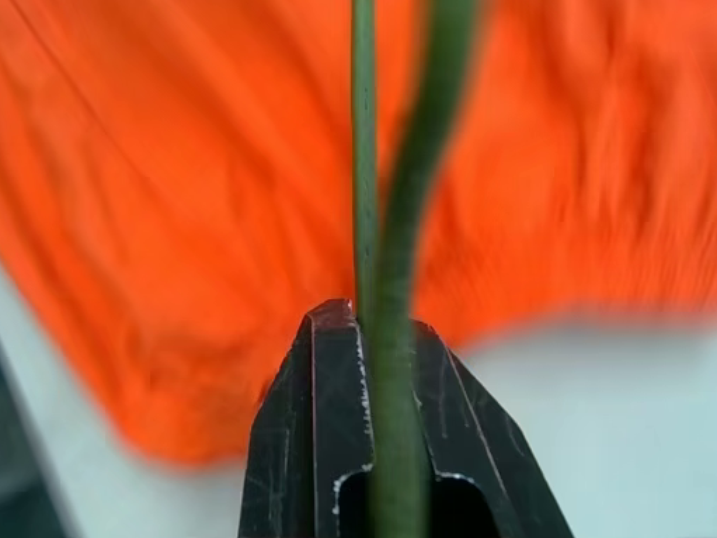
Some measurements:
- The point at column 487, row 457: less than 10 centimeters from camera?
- Yes
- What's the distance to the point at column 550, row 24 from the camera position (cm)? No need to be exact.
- 18 centimeters
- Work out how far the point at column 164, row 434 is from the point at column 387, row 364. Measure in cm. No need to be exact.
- 12 centimeters
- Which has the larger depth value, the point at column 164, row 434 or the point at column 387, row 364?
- The point at column 164, row 434
